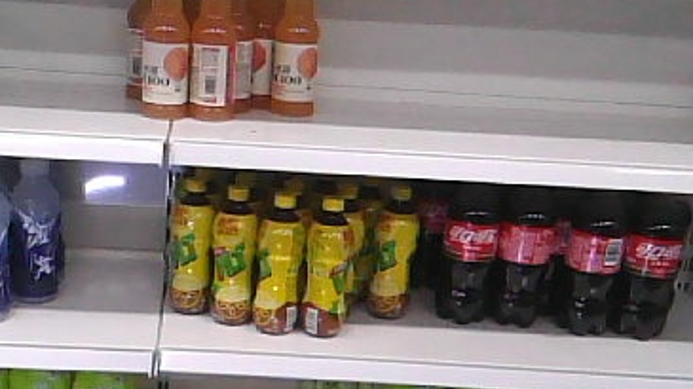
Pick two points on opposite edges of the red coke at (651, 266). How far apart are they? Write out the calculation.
Physical span ≈ 7.0 cm
Edge pixels: (622, 260), (676, 272)
Span in the image = √((676 − 622)² + (272 − 260)²) = 55 px
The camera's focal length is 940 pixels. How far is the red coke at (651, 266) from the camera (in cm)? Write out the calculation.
Depth = focal length × physical span / span in the image = 940 × 7.0 / 55 = 119.6 cm
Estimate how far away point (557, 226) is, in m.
1.215
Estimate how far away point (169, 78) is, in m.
1.274
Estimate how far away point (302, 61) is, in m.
1.343
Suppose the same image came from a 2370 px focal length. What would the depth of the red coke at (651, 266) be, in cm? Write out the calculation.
Depth = focal length × physical span / span in the image = 2370 × 7.0 / 55 = 301.6 cm
